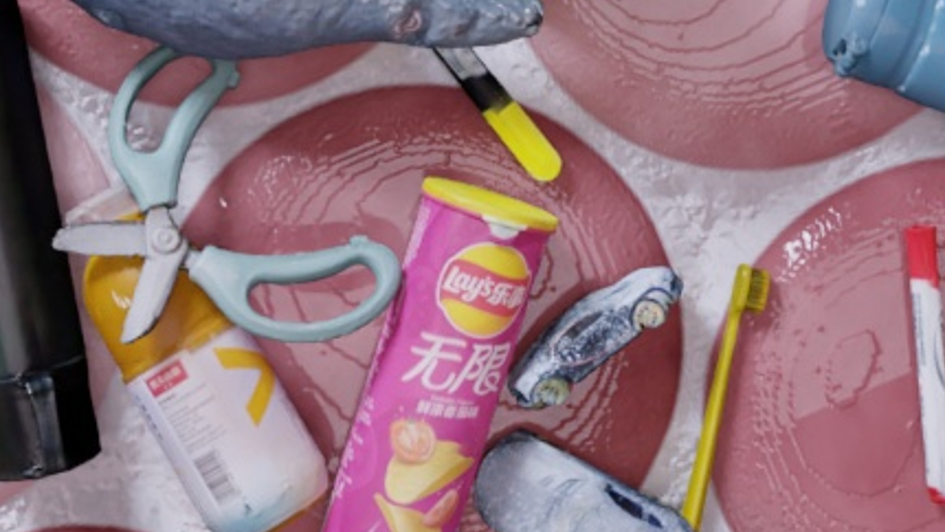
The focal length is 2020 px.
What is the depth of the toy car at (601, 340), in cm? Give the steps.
Edges: (508, 401), (673, 269)
True span ≈ 10.8 cm
Span in pixels = sqrt((673 - 508)^2 + (401 - 269)^2) = 211 px
Distance = focal length * true span / span in pixels = 2020 * 10.8 / 211 = 103.4 cm
